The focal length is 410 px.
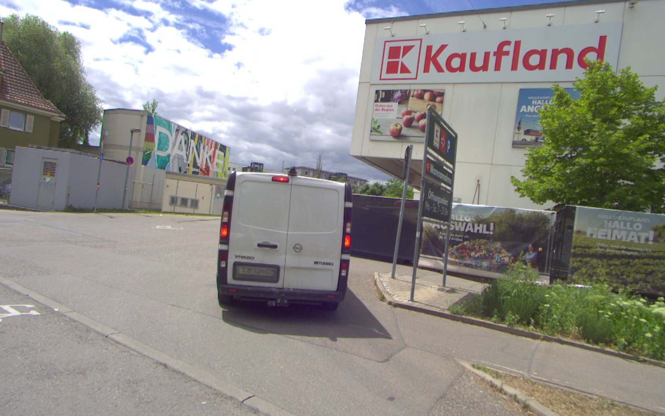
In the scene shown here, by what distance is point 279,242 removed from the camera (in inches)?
211

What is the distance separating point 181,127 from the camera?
51.7m

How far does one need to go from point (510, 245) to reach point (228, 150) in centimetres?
5939

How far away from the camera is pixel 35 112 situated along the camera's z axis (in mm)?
31546

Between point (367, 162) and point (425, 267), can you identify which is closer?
point (425, 267)

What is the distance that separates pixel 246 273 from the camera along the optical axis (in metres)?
5.34

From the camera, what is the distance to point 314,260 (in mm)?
5458

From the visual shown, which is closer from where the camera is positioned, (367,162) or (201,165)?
(367,162)

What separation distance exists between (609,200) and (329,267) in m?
9.14

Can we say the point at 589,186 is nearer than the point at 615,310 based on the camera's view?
No

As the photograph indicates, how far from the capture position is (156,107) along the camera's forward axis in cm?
7738

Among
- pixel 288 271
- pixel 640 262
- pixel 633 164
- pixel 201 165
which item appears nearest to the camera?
pixel 288 271

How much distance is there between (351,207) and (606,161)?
8.25 meters

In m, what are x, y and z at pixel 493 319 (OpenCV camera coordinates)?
(2.52, 1.69, 6.37)

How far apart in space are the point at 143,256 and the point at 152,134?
41.6 meters

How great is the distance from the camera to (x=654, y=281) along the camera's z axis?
9543mm

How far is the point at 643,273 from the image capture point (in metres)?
9.66

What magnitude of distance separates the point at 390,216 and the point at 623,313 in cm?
743

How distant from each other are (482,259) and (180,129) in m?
48.0

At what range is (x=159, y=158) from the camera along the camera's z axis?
48.3 meters

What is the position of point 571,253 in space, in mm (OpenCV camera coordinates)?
(6066, 1118, 10414)

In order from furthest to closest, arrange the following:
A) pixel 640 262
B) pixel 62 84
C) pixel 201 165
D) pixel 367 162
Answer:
pixel 201 165 > pixel 62 84 > pixel 367 162 > pixel 640 262

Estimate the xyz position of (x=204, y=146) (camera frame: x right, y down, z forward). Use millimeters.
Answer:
(-18282, -8300, 58011)
